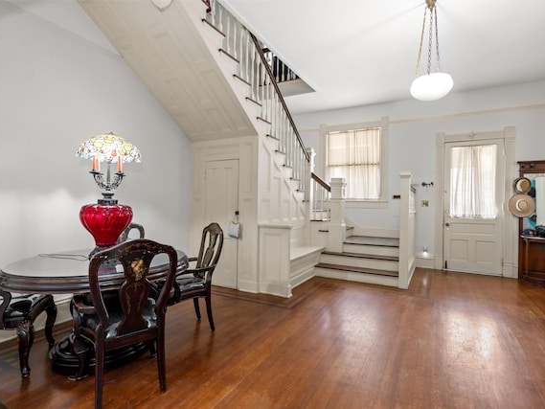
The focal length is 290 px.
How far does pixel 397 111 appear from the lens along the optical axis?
5.96m

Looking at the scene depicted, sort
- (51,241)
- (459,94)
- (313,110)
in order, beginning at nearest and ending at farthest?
(51,241)
(459,94)
(313,110)

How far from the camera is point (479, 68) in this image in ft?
14.6

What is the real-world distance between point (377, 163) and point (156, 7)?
15.9ft

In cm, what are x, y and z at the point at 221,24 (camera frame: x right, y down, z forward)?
(-66, -237, 382)

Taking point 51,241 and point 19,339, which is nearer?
point 19,339

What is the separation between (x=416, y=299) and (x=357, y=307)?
94 cm

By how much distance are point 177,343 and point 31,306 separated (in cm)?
114

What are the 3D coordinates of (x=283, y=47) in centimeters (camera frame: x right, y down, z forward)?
(16, -231, 422)

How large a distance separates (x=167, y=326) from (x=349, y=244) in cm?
337

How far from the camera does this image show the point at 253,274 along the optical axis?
4162mm

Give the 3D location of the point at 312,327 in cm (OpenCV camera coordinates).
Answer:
(43, 128, 299)

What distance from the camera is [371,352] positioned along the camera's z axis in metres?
2.46

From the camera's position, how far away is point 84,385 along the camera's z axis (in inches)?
81.3

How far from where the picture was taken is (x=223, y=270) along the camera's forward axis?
4438 millimetres

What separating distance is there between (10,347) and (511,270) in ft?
22.9

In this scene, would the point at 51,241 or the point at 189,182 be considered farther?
the point at 189,182

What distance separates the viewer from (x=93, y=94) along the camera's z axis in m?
3.41

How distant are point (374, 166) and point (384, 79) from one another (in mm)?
1827

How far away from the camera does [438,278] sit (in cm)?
487

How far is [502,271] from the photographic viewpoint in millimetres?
5015

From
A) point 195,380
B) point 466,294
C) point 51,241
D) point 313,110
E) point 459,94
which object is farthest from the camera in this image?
point 313,110

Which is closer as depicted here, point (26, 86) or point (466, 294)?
point (26, 86)
